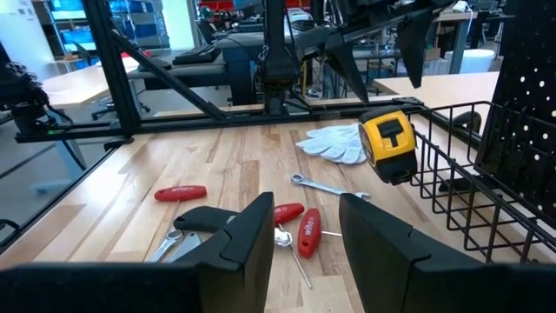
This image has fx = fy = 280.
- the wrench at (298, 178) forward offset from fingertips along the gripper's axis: 0.321 metres
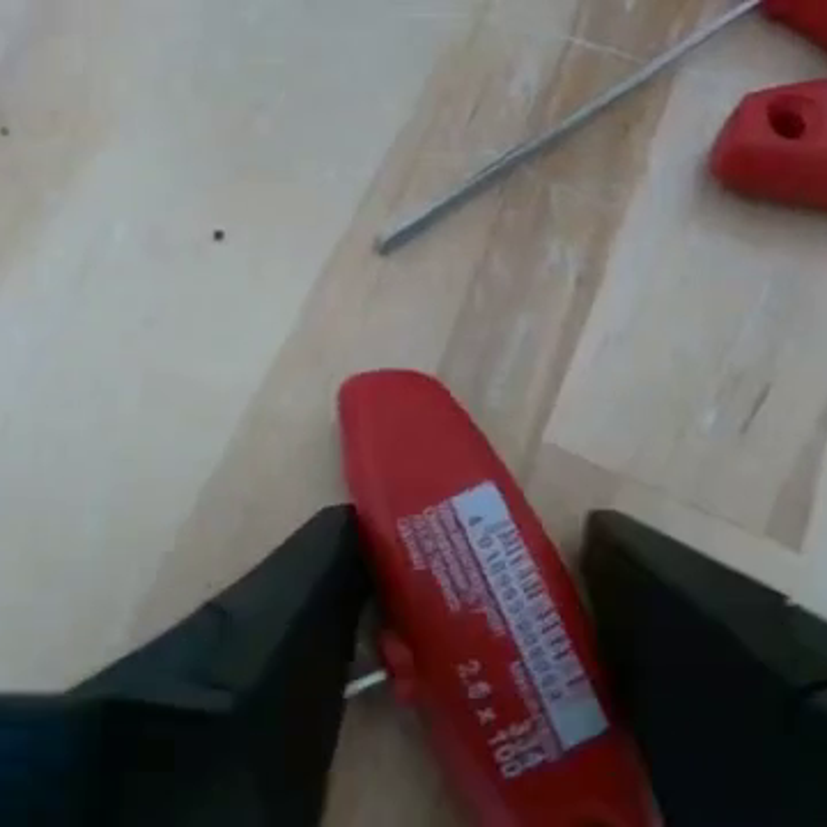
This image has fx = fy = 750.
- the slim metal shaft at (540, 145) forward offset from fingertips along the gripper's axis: 0.034 metres
